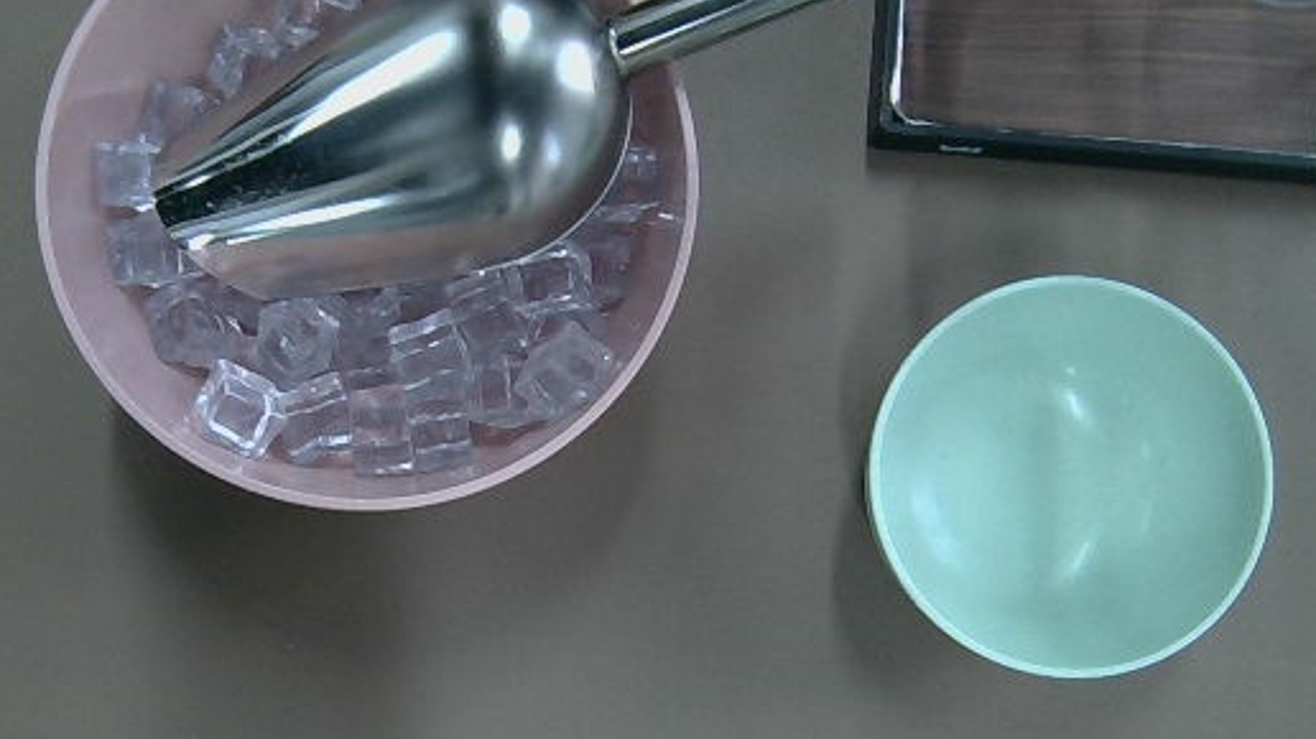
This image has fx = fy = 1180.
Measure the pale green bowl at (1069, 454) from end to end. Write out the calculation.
Real size: about 13.5 cm
Endpoints: (929, 335), (1216, 621)
Apparent size = sqrt((1216 - 929)^2 + (621 - 335)^2) = 405 px
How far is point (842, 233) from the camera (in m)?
0.451
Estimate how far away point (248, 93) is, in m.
0.360
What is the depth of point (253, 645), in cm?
44.3
